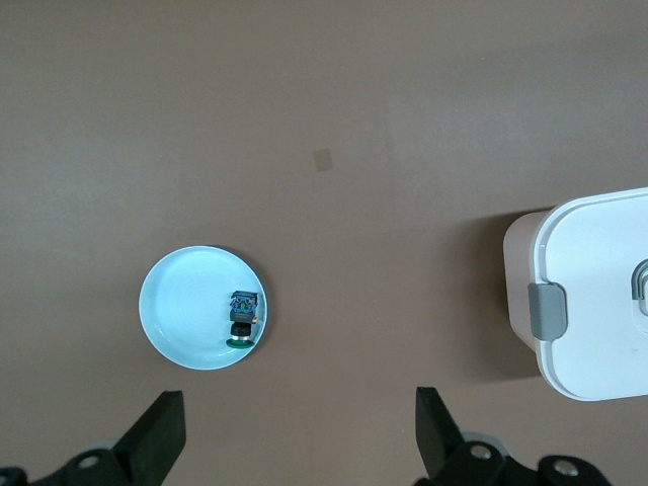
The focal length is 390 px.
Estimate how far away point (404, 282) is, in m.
0.579
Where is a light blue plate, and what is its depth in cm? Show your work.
Location: (187, 289)
Endpoints: (203, 246), (203, 369)
Size in pixels = 369 − 246 = 123 px
True size ≈ 18.2 cm
Distance from the camera = focal length × true size ÷ size in pixels = 390 × 18.2 ÷ 123 = 57.7 cm
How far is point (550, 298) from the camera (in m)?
0.422
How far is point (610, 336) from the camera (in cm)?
42.7
